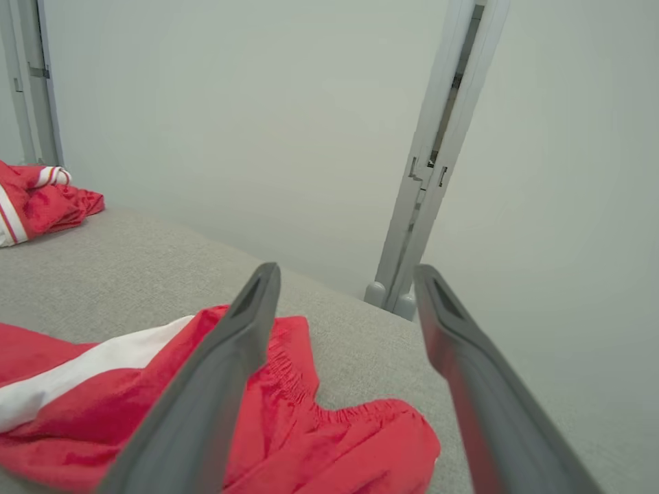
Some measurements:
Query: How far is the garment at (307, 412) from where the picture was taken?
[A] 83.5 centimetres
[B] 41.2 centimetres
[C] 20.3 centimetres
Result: C
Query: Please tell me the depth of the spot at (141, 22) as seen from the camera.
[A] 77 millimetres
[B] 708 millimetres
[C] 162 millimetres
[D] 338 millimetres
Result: B
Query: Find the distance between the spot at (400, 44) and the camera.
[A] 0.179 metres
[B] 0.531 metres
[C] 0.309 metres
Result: B
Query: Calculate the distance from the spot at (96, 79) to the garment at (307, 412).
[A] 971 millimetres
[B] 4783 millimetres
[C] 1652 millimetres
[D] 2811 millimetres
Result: A
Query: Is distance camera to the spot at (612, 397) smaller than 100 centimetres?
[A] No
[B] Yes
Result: B
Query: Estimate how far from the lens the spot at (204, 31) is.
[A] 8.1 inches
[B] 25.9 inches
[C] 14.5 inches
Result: B
